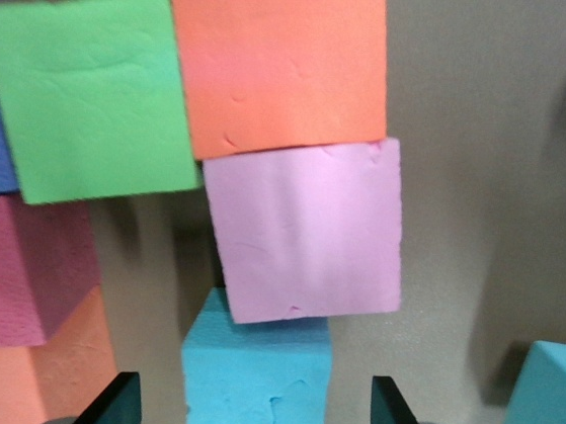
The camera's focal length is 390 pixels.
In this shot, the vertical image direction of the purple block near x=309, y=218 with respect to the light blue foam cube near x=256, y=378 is up.
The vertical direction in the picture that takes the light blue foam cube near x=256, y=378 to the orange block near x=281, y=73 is up.
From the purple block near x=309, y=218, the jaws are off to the left as seen in the photo.
